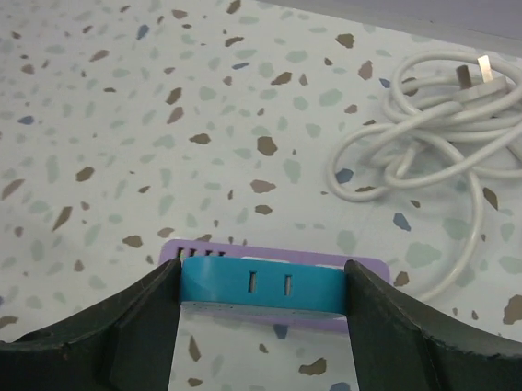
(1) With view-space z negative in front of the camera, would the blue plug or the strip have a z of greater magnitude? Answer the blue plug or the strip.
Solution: the strip
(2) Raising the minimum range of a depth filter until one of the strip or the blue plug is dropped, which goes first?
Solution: the blue plug
